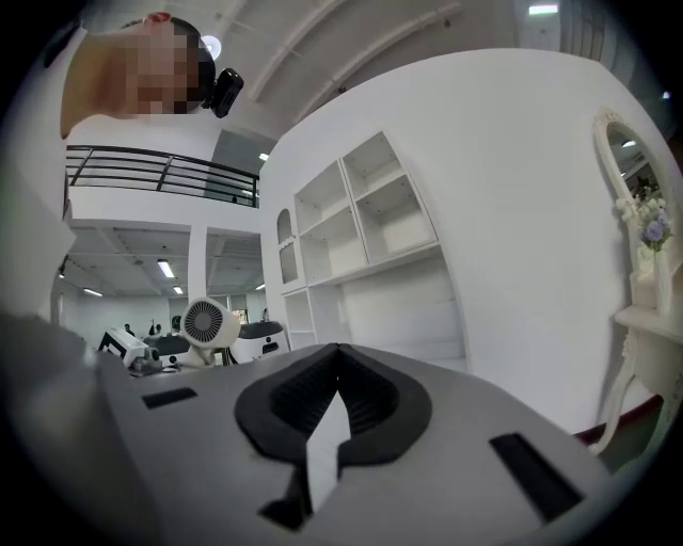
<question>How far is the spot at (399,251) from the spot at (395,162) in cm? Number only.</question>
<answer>62.1</answer>
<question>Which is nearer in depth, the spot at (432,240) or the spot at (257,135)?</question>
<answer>spot at (432,240)</answer>
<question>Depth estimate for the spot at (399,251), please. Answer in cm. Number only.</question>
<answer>59.5</answer>
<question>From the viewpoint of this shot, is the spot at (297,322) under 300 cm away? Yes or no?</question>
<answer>Yes.</answer>
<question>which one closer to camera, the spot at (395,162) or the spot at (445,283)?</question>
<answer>spot at (445,283)</answer>
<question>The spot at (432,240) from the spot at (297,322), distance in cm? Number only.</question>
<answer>95.8</answer>
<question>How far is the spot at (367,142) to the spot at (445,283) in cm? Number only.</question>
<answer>81.1</answer>
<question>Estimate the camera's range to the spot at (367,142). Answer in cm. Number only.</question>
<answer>70.4</answer>
